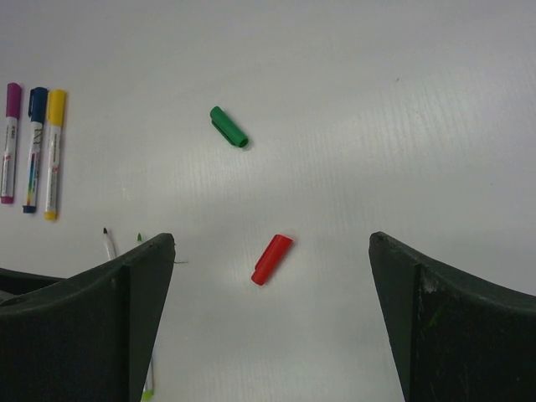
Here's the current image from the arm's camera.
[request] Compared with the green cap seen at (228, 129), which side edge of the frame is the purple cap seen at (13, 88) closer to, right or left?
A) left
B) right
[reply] A
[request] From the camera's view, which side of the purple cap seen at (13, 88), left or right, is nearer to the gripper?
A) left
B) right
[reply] B
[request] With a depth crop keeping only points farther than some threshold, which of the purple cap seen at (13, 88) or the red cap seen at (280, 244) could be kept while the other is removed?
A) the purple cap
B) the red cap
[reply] A
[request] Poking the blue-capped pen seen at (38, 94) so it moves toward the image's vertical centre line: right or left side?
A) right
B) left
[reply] B
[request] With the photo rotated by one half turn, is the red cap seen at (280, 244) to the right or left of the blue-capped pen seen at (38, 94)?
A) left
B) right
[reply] A
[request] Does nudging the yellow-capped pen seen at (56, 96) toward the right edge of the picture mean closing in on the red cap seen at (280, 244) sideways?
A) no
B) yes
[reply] B
